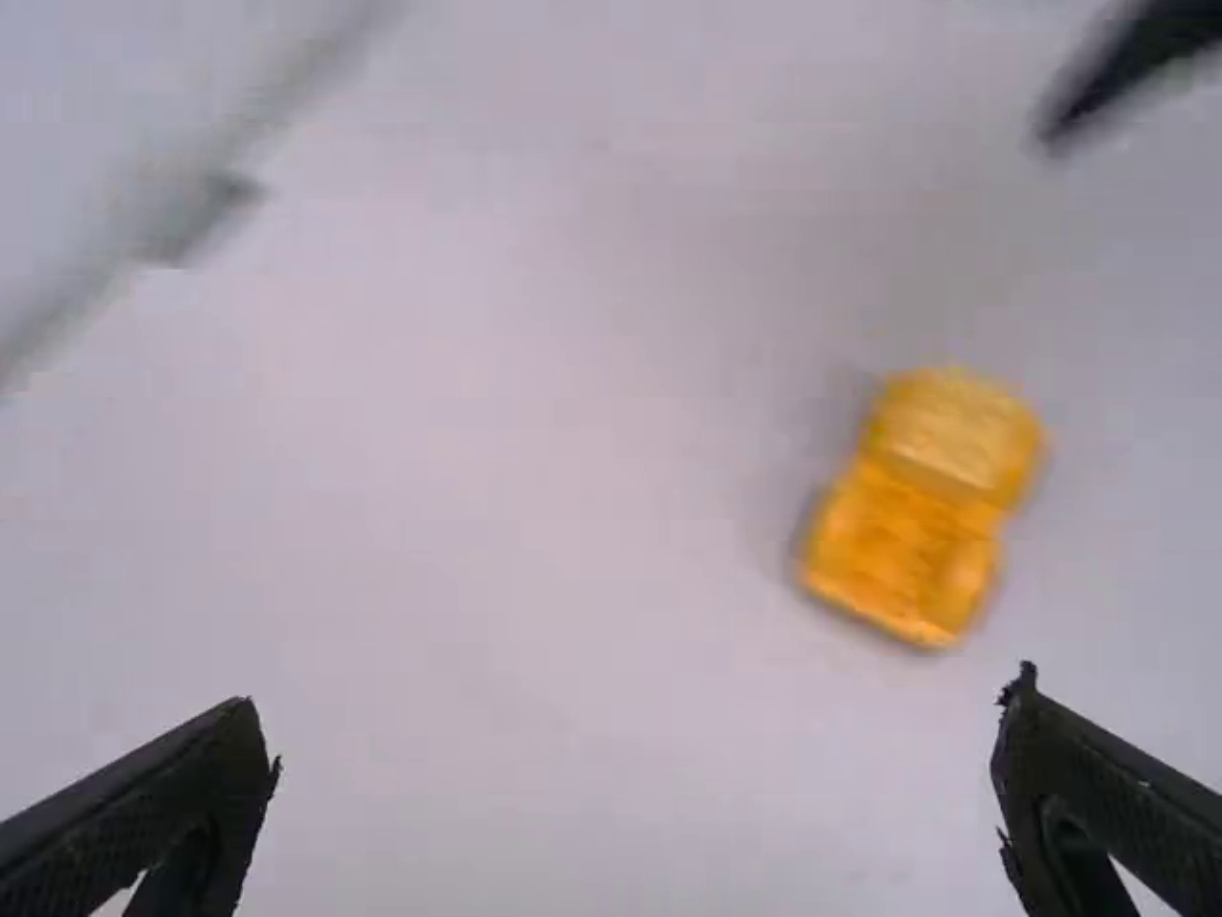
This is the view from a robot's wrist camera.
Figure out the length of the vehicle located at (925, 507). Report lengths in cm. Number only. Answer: 9
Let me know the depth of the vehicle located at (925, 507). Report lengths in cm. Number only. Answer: 25
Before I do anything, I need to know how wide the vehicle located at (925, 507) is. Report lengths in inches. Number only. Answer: 2
